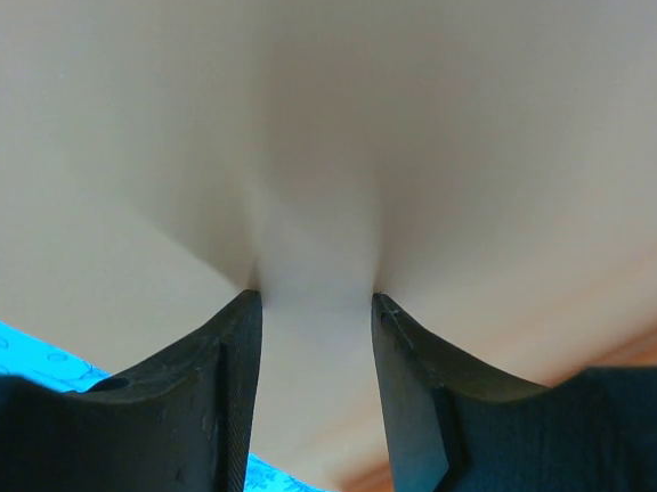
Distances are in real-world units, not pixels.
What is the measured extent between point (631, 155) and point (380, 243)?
80mm

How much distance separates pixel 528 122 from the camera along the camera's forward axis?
126 millimetres

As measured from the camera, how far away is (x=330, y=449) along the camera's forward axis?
210mm

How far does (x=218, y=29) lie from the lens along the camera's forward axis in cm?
10.1

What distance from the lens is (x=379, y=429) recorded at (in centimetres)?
20.6

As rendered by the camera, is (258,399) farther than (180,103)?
Yes

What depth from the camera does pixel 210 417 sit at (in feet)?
0.248

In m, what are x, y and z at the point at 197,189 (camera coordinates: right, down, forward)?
(-0.037, -0.016, 0.124)

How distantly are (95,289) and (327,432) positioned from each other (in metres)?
0.120

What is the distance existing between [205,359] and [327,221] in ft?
0.206

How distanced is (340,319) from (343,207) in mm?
46

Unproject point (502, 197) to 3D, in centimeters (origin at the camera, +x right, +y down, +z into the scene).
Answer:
(5.4, -1.5, 14.0)

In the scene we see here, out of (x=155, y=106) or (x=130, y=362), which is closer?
(x=155, y=106)

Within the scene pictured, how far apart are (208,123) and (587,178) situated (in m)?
0.114

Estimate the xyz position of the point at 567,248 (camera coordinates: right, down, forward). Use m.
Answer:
(0.082, 0.001, 0.156)

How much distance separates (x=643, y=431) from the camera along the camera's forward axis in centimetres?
3.2

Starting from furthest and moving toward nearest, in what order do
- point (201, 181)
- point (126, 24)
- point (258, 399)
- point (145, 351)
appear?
1. point (258, 399)
2. point (145, 351)
3. point (201, 181)
4. point (126, 24)

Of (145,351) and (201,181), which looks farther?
(145,351)

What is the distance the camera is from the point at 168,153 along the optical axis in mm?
116

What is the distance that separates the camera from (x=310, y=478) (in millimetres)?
224

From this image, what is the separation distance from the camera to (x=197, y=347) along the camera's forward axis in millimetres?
93

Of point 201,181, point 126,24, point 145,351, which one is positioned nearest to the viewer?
point 126,24
